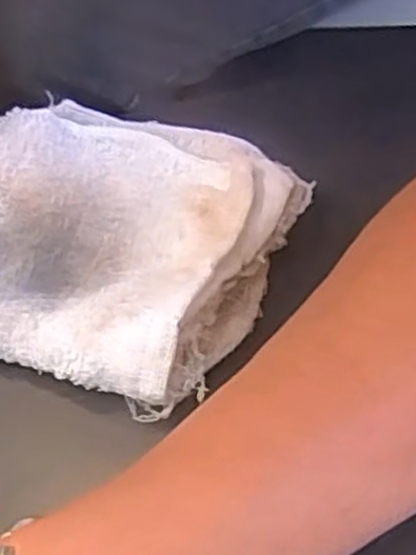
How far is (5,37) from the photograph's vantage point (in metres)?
0.397

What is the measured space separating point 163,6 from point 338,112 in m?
0.111

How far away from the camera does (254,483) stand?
0.188 metres

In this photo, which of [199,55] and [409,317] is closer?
[409,317]

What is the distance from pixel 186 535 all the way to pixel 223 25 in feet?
1.045

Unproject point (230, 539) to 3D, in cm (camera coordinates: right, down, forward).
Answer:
(0.6, 6.5, 18.3)

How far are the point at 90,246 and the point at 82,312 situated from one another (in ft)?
0.175

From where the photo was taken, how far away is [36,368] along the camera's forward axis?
11.93 inches

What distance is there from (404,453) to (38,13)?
0.985ft

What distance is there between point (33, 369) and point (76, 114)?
0.447ft

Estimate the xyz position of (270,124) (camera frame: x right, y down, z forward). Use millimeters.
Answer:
(35, -85, 437)

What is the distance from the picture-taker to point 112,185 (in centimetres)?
35.9

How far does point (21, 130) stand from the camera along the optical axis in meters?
0.360

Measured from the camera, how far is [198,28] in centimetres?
42.3

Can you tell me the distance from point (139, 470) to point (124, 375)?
8.7 centimetres

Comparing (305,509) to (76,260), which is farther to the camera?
(76,260)

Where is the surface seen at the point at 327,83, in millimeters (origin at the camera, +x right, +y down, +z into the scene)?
(68, -110, 443)

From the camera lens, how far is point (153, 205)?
13.84 inches

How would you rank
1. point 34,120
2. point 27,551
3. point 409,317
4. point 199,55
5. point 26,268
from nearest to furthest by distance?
point 27,551, point 409,317, point 26,268, point 34,120, point 199,55

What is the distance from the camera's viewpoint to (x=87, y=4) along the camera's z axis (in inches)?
15.84

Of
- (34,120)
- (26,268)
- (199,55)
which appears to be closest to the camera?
(26,268)

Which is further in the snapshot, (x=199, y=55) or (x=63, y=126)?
(x=199, y=55)

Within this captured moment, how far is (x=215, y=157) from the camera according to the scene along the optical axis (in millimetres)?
357
